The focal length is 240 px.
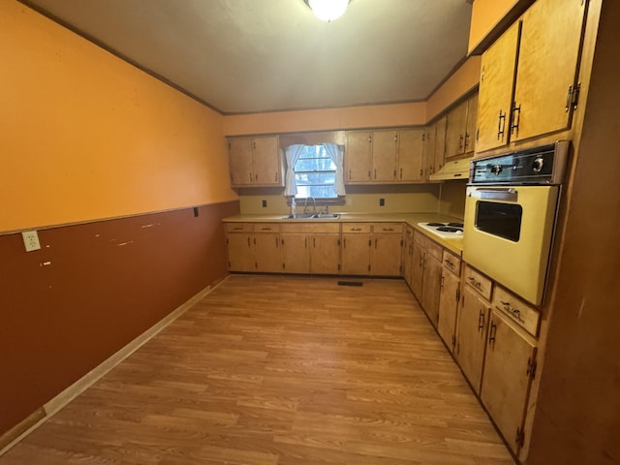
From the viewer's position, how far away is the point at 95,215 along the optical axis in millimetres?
1786

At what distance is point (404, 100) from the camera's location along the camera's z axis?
10.6 feet

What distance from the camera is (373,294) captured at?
3072 mm

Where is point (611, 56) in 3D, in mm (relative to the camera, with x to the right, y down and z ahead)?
(1008, -587, 805)

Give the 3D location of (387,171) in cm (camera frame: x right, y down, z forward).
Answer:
(116, -90, 357)

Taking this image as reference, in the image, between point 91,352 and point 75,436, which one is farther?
point 91,352

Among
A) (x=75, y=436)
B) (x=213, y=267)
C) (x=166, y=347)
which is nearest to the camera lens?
(x=75, y=436)

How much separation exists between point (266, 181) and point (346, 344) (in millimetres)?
2652

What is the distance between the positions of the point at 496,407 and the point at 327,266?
2437 mm

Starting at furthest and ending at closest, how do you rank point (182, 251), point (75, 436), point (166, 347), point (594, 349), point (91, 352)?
1. point (182, 251)
2. point (166, 347)
3. point (91, 352)
4. point (75, 436)
5. point (594, 349)

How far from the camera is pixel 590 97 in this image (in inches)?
33.1

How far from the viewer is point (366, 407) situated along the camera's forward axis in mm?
1503

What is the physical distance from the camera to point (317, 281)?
352 centimetres

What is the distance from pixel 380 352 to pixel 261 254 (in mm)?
2257

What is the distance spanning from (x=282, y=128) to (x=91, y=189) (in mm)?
2518

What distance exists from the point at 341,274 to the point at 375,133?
2128 millimetres

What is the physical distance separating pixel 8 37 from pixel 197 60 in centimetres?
115

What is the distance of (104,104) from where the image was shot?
6.07 ft

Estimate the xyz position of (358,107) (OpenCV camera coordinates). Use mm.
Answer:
(692, -1776, 3410)

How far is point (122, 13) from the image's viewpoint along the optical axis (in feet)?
5.13

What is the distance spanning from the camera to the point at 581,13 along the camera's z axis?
2.77ft

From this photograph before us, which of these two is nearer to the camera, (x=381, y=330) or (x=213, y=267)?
(x=381, y=330)
